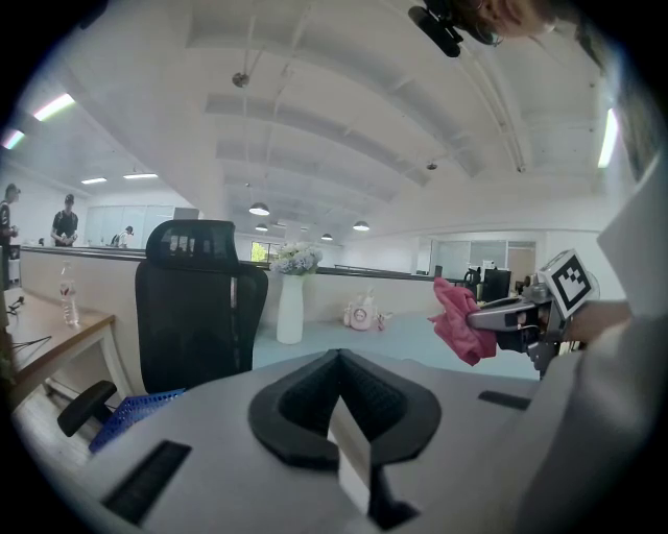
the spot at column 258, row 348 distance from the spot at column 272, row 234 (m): 5.86
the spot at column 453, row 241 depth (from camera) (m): 3.94
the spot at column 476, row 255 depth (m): 3.55
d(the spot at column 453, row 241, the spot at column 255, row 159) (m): 5.76
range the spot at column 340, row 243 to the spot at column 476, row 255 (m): 4.45
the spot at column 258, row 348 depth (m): 0.43
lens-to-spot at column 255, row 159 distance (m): 3.12
